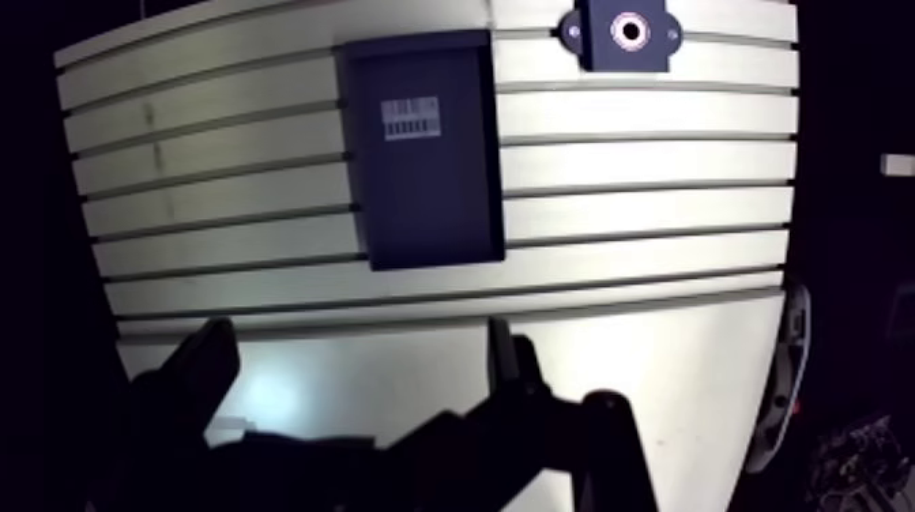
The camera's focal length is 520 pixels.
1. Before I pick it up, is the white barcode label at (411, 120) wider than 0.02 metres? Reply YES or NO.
YES
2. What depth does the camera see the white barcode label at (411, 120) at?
Depth: 0.453 metres.
